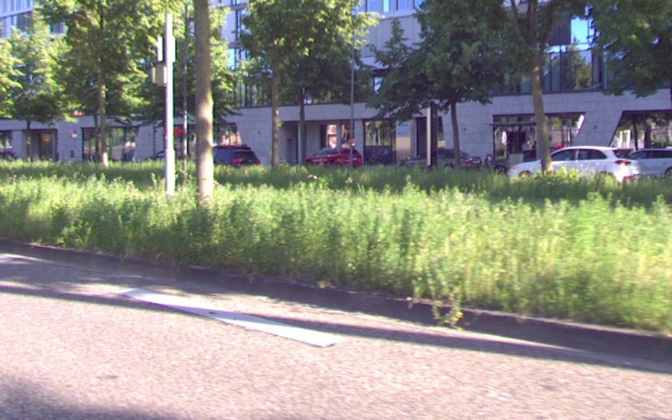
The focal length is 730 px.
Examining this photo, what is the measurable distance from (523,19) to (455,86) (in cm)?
1208

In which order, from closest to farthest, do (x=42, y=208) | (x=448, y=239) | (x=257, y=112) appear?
1. (x=448, y=239)
2. (x=42, y=208)
3. (x=257, y=112)

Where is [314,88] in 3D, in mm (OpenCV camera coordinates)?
(-1170, -6324, 38843)

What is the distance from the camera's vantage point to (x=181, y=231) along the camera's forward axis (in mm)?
8305

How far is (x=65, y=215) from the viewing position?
1009 centimetres

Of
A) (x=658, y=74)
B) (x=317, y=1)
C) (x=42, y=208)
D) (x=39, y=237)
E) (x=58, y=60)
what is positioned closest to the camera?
(x=39, y=237)

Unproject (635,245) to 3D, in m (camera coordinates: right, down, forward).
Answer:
(2.82, 0.32, 6.74)

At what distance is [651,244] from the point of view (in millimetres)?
6234

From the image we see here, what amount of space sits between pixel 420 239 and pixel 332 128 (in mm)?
52114

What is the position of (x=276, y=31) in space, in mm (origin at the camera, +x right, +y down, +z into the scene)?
(-1980, -5862, 24413)

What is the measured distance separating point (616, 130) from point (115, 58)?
92.0 ft

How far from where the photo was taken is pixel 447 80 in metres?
31.0

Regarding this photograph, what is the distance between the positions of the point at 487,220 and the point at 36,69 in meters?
55.9

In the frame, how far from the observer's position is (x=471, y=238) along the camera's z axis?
7012mm

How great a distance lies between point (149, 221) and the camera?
930 cm

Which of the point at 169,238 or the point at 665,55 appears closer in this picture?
the point at 169,238

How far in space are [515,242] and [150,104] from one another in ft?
148

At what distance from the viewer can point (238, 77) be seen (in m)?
45.9

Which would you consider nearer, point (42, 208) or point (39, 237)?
point (39, 237)

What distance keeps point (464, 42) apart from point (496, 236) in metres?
24.5

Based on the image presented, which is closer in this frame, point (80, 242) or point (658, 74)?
point (80, 242)

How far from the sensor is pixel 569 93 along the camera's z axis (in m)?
43.5

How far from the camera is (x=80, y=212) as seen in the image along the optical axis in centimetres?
1061
